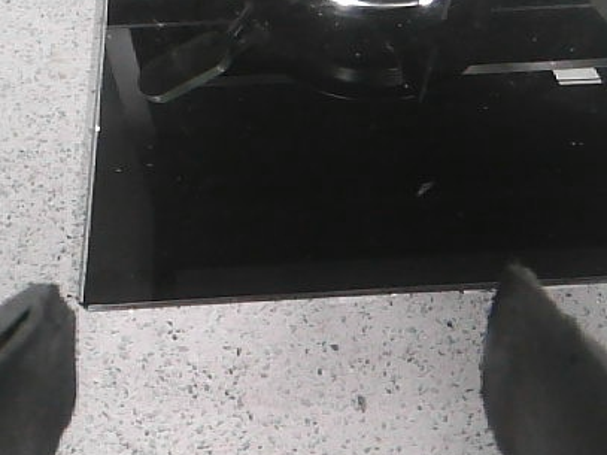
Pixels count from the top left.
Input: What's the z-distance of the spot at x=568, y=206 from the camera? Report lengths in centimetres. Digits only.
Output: 32.3
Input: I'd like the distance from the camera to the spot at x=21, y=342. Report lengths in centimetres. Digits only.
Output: 9.2
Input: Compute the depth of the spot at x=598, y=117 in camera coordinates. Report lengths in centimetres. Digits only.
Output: 34.5
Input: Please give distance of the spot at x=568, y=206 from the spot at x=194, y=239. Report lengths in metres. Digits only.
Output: 0.164
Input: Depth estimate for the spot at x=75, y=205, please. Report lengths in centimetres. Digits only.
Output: 32.2
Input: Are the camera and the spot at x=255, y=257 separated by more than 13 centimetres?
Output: yes
